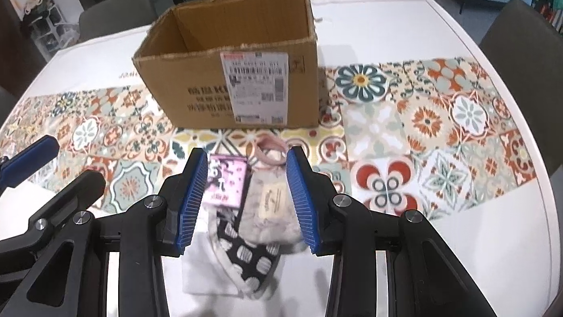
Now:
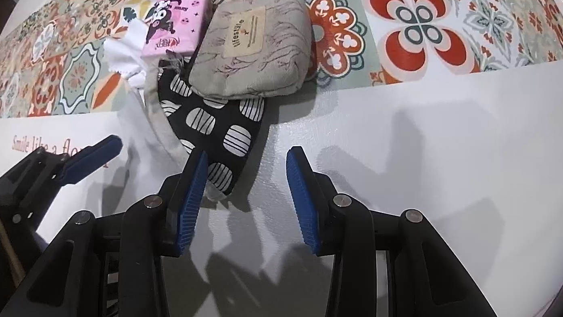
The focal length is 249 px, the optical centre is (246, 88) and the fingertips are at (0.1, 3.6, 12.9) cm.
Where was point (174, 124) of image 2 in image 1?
[230, 256]
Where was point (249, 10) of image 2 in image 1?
[275, 183]
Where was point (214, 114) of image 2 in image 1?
[251, 250]
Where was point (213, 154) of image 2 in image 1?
[250, 273]
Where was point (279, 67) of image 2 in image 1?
[293, 232]
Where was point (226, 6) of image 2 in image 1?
[259, 174]
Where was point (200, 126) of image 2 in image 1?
[244, 257]
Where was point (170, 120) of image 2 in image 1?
[228, 253]
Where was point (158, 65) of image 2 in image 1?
[216, 215]
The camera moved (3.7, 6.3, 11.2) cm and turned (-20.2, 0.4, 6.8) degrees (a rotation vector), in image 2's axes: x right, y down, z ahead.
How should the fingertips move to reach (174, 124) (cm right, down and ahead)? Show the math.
In image 1: (230, 256)
Lens distortion: large, but it has little effect on this depth
With the camera's turn undone = (230, 256) rotated by (20.2, -0.4, -6.8) degrees = (243, 150)
Disparity in x = 243 − 174 = 69 px
Pixels from centre = 243 − 246 = -3 px
Depth = (focal length × move right − pixels from centre × move ahead) / disparity = (249 × 3.7 − (-3) × 11.2) / 69 = (921.3 − (-33.6)) / 69 = 954.9 / 69 = 13.8 cm
Right of the camera ≈ -4.1 cm
Down from the camera ≈ 2.1 cm
From the fingertips = (right, down, depth) − fingertips = (-4.1, 2.1, 13.8) − (0.1, 3.6, 12.9) = (-4.2, -1.5, 0.9) cm
Between the fingers? maybe
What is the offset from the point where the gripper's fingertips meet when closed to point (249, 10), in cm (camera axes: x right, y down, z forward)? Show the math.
In image 1: (275, 183)
Lens distortion: too large to triangulate
Depth ≈ 18.0 cm
Right of the camera ≈ 0.2 cm
Down from the camera ≈ -5.8 cm
From the fingertips = (right, down, depth) − fingertips = (0.2, -5.8, 18.0) − (0.1, 3.6, 12.9) = (0.1, -9.4, 5.1) cm
Between the fingers? no
